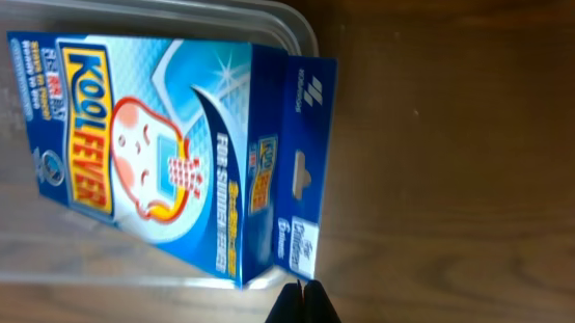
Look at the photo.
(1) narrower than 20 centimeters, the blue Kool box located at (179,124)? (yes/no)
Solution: Yes
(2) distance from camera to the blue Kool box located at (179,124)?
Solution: Somewhere near 14.4 centimeters.
